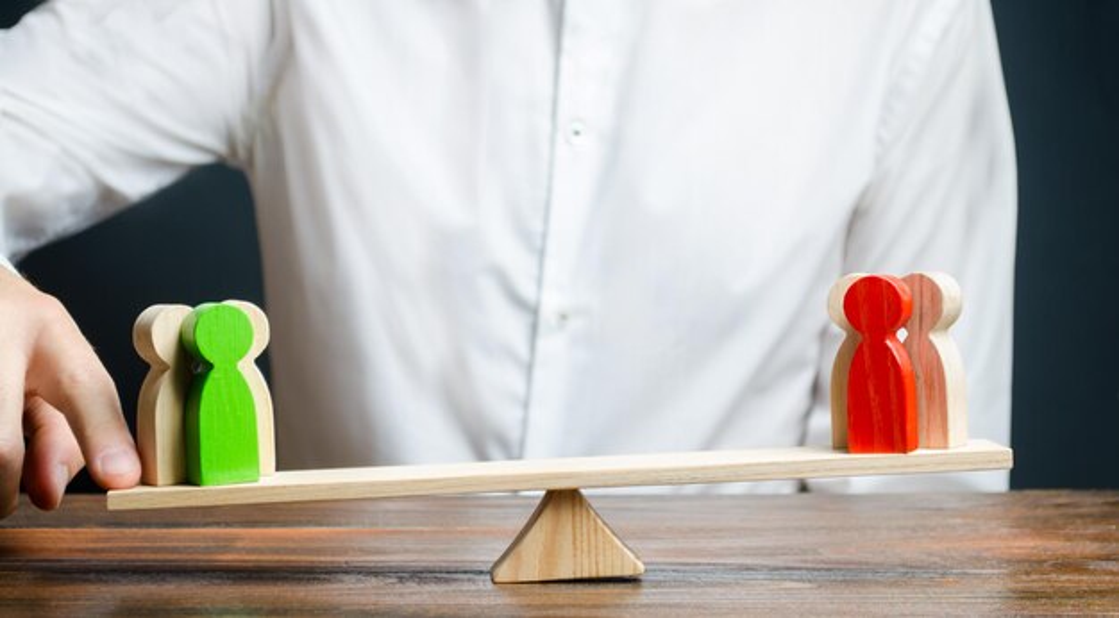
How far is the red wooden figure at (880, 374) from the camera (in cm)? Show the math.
Edges: (877, 274), (881, 453)
Physical span ≈ 5.5 cm
Span in pixels = √((881 − 877)² + (453 − 274)²) = 179 px
Focal length ≈ 2560 px
Depth = focal length × physical span / span in pixels = 2560 × 5.5 / 179 = 78.7 cm
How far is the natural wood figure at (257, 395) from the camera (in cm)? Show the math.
Edges: (240, 299), (275, 472)
Physical span ≈ 5.3 cm
Span in pixels = √((275 − 240)² + (472 − 299)²) = 177 px
Depth = focal length × physical span / span in pixels = 2560 × 5.3 / 177 = 76.7 cm
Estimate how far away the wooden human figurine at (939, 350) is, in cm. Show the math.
Edges: (931, 273), (938, 449)
Physical span ≈ 5.5 cm
Span in pixels = √((938 − 931)² + (449 − 273)²) = 176 px
Depth = focal length × physical span / span in pixels = 2560 × 5.5 / 176 = 80.0 cm
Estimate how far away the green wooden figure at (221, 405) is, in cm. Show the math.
Edges: (214, 302), (225, 484)
Physical span ≈ 5.4 cm
Span in pixels = √((225 − 214)² + (484 − 302)²) = 182 px
Depth = focal length × physical span / span in pixels = 2560 × 5.4 / 182 = 76.0 cm
